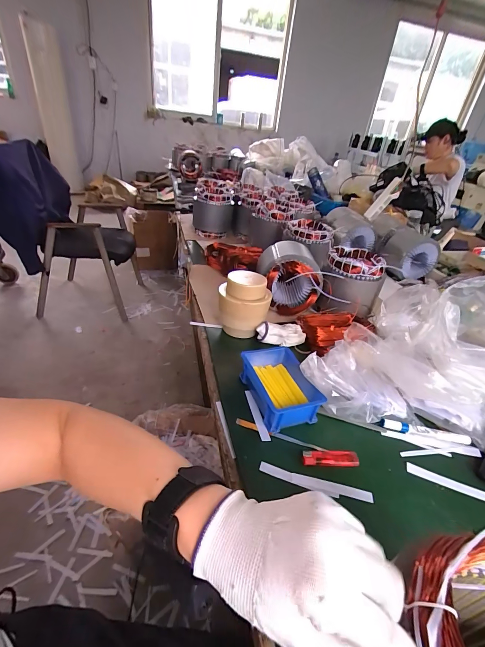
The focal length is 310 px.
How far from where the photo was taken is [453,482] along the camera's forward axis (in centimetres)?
44.5

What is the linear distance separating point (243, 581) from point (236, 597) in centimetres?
1.1

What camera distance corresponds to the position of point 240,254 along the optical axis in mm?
1015

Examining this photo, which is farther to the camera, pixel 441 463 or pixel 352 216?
pixel 352 216

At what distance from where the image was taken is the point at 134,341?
6.352ft

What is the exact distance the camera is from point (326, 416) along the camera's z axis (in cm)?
52.7

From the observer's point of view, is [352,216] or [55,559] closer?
[55,559]

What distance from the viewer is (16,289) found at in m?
2.358

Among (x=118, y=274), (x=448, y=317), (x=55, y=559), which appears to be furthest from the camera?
(x=118, y=274)

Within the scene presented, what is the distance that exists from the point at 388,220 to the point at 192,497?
1.442 meters

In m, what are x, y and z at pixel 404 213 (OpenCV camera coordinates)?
(0.796, -0.540, 1.528)

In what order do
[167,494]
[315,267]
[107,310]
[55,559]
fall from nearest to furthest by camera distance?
[167,494] → [315,267] → [55,559] → [107,310]

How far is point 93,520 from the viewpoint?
1.021 m

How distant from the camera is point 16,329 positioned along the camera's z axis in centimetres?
207.7

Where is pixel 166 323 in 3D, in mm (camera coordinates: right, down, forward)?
(-538, -1, 2164)

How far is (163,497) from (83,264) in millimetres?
2665

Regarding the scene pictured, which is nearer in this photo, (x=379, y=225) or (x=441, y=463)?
(x=441, y=463)

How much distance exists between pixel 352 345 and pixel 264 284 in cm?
22.4

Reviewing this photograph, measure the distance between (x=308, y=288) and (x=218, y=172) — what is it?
2.116 meters

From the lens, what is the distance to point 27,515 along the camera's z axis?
1.030 m

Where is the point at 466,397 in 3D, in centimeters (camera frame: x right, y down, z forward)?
(38.6, 12.7, 52.3)

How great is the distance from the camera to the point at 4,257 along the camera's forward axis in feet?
7.270

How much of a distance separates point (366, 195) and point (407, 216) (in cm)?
50.3
